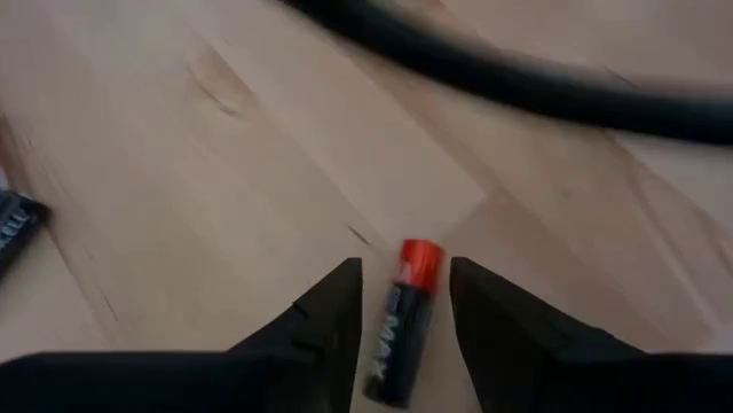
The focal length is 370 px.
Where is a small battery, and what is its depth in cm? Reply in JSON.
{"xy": [401, 340], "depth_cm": 10.7}
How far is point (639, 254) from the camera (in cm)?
12.3
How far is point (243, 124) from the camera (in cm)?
14.7
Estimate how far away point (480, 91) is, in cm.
14.7
